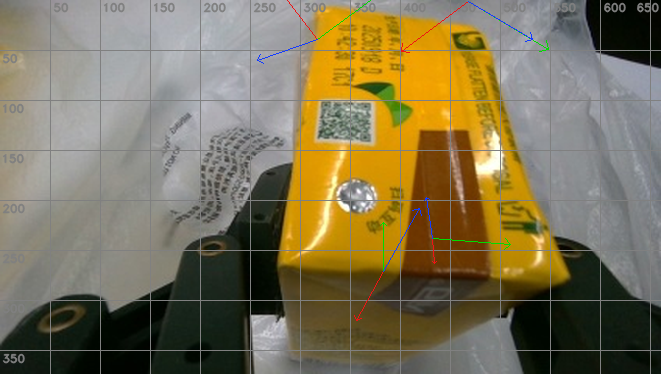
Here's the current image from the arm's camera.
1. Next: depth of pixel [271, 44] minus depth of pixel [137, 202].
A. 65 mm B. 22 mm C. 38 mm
A
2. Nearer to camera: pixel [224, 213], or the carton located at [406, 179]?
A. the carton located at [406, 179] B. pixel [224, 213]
A
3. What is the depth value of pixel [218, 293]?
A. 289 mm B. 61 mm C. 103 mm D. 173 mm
B
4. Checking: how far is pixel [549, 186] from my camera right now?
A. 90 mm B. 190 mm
B
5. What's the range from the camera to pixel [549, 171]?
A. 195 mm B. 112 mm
A
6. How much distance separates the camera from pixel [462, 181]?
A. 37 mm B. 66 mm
B
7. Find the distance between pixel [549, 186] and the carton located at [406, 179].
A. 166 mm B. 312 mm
A
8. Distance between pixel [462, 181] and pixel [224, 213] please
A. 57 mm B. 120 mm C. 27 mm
B
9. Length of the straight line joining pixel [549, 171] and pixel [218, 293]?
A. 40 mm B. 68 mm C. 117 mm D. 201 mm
D
